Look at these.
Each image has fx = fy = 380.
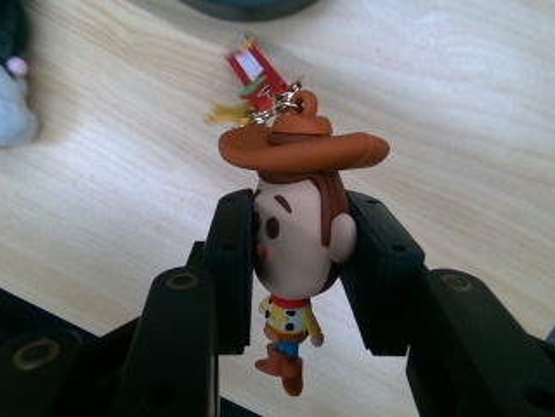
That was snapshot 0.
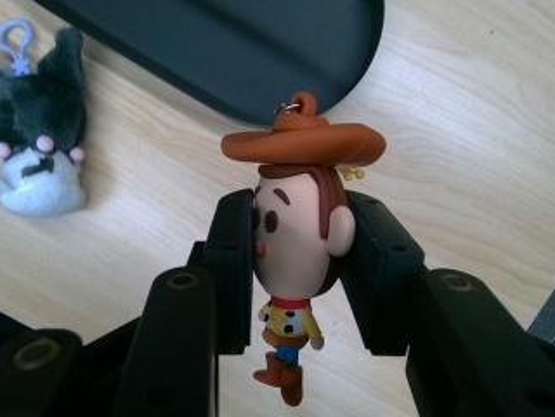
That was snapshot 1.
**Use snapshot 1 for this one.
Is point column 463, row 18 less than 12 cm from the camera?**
No.

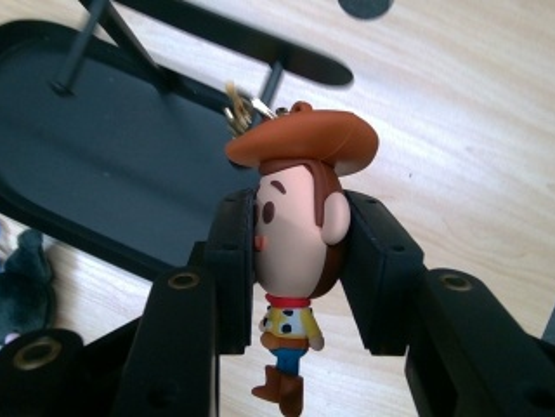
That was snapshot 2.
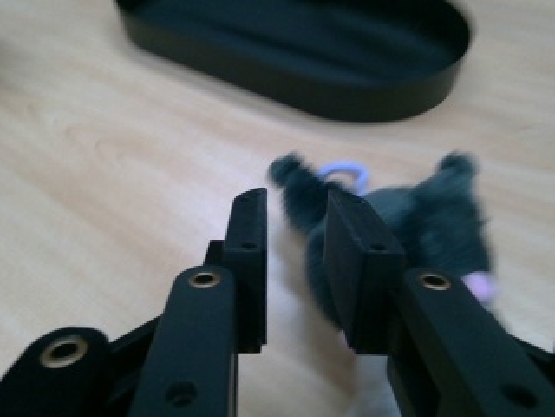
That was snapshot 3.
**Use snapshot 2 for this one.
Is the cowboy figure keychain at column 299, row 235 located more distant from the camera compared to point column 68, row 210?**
No.

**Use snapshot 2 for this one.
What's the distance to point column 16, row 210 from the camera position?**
30.2 cm.

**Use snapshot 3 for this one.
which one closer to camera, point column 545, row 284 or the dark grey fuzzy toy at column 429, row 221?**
The dark grey fuzzy toy at column 429, row 221.

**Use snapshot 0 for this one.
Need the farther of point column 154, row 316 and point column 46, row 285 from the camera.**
Point column 46, row 285.

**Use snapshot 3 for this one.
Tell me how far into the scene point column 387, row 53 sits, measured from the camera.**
29.1 cm.

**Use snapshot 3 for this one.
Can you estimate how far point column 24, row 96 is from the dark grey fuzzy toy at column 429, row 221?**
29.2 cm.

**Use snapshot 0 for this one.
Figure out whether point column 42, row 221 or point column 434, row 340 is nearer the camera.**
Point column 434, row 340.

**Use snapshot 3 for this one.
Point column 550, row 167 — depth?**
21.7 cm.

